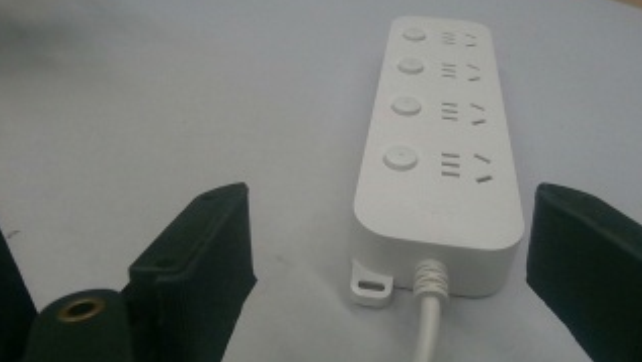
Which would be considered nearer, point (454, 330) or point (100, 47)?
point (454, 330)

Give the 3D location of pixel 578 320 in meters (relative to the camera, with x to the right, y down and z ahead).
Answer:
(0.050, 0.027, 0.082)

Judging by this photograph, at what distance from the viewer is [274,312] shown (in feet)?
0.573

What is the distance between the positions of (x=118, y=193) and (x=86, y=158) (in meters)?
0.037

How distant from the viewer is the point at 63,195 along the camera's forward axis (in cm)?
22.3

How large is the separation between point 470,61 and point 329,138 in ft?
0.312

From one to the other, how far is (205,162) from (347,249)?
0.310ft

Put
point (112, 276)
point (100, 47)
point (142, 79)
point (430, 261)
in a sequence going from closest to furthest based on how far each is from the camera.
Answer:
point (430, 261) → point (112, 276) → point (142, 79) → point (100, 47)

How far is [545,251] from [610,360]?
2.4 cm

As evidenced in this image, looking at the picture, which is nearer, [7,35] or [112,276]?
[112,276]

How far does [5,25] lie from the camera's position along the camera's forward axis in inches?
14.25

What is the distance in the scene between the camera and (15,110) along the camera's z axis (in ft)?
0.908

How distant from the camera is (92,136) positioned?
0.256 m

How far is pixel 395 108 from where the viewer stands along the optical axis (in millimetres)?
219

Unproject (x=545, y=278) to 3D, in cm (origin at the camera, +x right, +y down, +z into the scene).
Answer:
(4.8, 2.1, 9.2)

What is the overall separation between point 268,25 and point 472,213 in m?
0.264

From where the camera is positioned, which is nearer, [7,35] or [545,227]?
[545,227]

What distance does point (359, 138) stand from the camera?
0.837 ft

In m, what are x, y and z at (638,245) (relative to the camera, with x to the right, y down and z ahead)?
(0.053, 0.011, 0.071)

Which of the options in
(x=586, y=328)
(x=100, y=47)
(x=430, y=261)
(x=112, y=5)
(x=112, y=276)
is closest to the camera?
(x=586, y=328)

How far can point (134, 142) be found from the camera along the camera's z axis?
0.828ft

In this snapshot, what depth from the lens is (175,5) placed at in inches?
15.51

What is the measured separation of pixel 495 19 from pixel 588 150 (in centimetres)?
17.8
